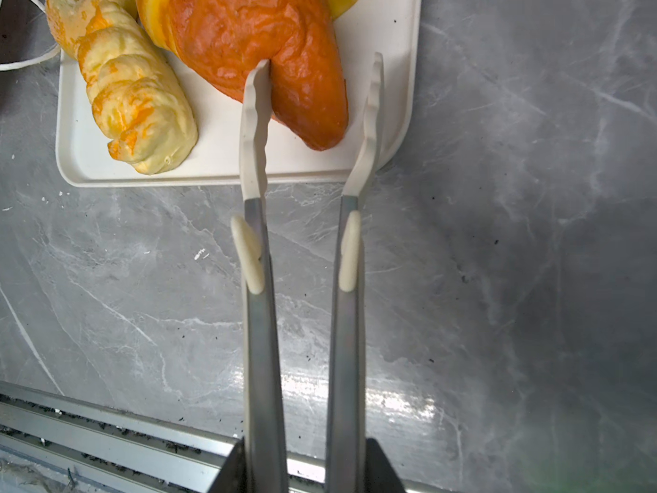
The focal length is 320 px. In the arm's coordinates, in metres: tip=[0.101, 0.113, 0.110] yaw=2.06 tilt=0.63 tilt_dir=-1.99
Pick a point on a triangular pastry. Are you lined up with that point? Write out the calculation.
Triangular pastry: at (272, 48)
Where the gripper would land if it went straight down: (301, 455)
Offset right in the image ≈ -0.039 m
Offset up in the image ≈ 0.158 m
Image right, in the arm's axes = (cos(yaw), sin(yaw)) = (cos(2.06), sin(2.06)) = (-0.470, 0.883)
Image up, in the arm's axes = (-sin(yaw), cos(yaw)) = (-0.883, -0.470)
Move = offset right * image right + offset up * image up = -0.039 * (-0.470, 0.883) + 0.158 * (-0.883, -0.470) = (-0.121, -0.109) m
Goal = tip + move = (0.101, 0.113) + (-0.121, -0.109) = (-0.020, 0.004) m
Length of the move = sqrt((-0.121)^2 + (-0.109)^2) = 0.163 m
Lined up (within 0.02 m)? 0.163 >= 0.02, so no
